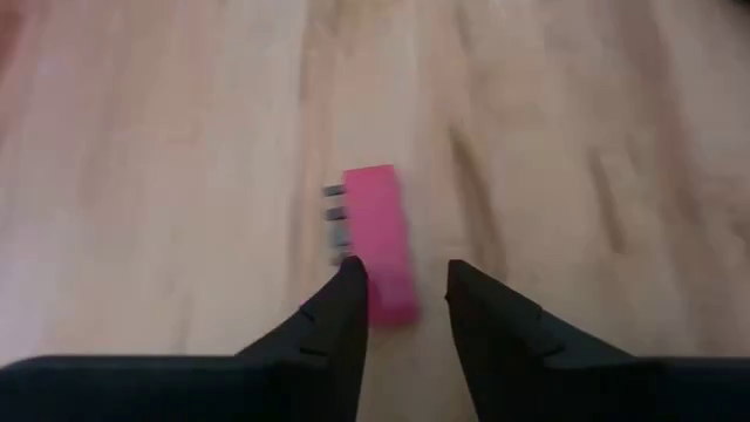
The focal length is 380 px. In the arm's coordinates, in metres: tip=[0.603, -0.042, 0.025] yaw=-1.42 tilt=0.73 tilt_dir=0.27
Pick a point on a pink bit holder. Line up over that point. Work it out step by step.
Pink bit holder: pixel (387, 239)
Where the gripper would land: (413, 285)
Gap right in the picture ≈ -0.008 m
Gap up in the picture ≈ 0.014 m
Picture right, in the arm's axes = (cos(yaw), sin(yaw)) = (cos(-1.42), sin(-1.42)) = (0.150, -0.989)
Picture up, in the arm's axes = (-sin(yaw), cos(yaw)) = (0.989, 0.150)
Move = gap right × picture right + gap up × picture up = -0.008 × (0.150, -0.989) + 0.014 × (0.989, 0.150) = (0.013, 0.010) m
New position = tip + move = (0.603, -0.042) + (0.013, 0.010) = (0.616, -0.032) m
Length of the move = √(0.013² + 0.010²) = 0.016 m
Lined up to begin with (within 0.02 m)? 0.016 < 0.02, so yes
